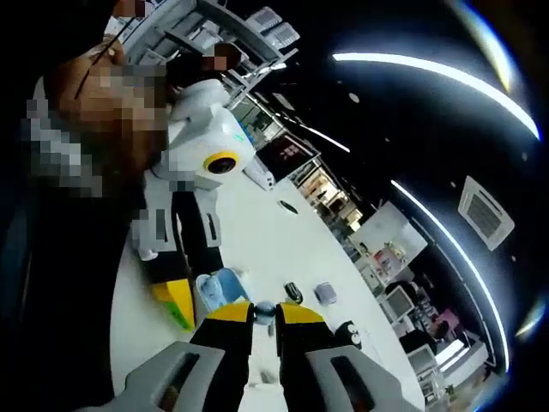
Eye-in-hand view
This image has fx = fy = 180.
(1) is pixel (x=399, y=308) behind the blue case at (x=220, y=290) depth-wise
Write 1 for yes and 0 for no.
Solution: 1
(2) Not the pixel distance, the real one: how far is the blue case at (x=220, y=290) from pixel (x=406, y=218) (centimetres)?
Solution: 547
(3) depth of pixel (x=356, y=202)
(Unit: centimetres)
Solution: 501
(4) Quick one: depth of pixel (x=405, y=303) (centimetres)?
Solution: 172
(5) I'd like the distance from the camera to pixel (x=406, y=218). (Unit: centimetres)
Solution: 398
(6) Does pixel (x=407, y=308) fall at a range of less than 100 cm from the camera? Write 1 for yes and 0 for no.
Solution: 0
